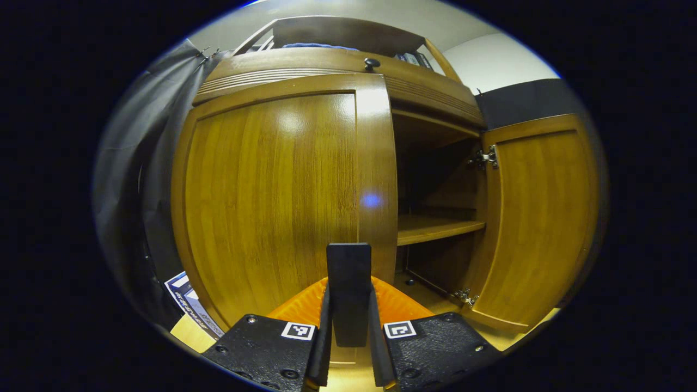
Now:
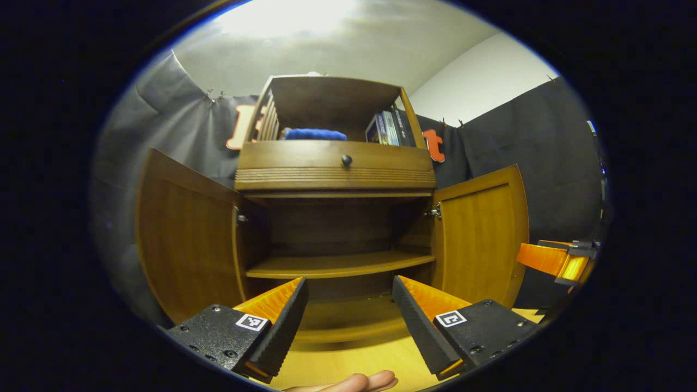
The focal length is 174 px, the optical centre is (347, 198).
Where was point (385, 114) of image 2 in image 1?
[408, 56]
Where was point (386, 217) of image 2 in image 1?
[405, 173]
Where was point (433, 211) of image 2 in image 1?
[484, 157]
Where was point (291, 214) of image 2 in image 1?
hidden
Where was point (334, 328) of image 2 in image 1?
hidden
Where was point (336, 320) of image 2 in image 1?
hidden
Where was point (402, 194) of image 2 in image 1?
[449, 124]
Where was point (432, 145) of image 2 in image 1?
hidden
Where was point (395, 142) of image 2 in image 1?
hidden
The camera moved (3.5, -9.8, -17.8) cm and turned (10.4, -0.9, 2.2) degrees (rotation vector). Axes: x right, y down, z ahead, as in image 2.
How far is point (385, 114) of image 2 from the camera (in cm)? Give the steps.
Same point in image 1: (408, 56)
Lens distortion: too large to triangulate
Estimated depth: about 64.5 cm
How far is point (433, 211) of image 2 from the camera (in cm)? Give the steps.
Same point in image 1: (484, 157)
Lens distortion: too large to triangulate
Estimated depth: about 44.5 cm
